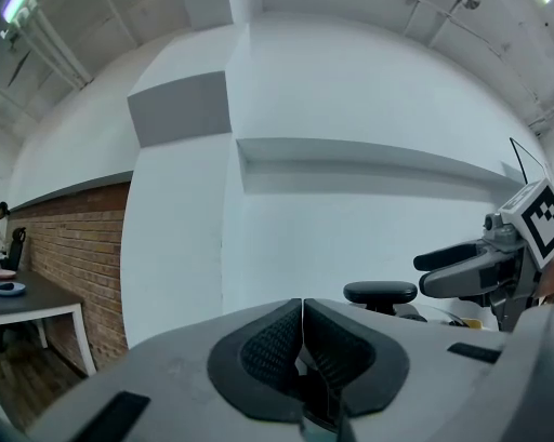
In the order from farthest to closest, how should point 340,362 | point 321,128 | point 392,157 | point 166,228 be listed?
point 392,157, point 321,128, point 166,228, point 340,362

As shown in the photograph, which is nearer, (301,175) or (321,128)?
(321,128)

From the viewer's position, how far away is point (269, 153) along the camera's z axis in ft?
2.035

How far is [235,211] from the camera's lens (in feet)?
1.803

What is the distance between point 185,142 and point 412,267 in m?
1.042

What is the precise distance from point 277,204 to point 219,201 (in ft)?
0.831

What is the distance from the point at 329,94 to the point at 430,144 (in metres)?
0.491

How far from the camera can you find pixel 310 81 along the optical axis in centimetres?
55.9

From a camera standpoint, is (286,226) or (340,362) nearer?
(340,362)

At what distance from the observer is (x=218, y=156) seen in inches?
19.25

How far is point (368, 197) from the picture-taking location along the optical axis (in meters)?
0.634

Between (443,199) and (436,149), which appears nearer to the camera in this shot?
(436,149)

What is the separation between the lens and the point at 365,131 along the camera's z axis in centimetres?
50.7

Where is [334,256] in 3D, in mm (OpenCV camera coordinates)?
(223, 140, 599)

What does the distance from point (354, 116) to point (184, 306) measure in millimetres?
857

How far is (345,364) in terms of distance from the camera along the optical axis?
0.062m

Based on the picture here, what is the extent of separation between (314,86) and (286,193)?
0.473 metres

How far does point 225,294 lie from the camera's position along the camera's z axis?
1.386 ft

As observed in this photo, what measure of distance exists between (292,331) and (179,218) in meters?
0.478

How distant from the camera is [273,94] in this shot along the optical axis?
0.550m

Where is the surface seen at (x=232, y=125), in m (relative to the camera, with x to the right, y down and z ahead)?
(-0.154, -0.313, 0.494)

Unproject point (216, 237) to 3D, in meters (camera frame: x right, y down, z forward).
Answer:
(-0.164, 0.044, 0.438)

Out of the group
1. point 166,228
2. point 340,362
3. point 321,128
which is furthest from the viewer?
point 321,128
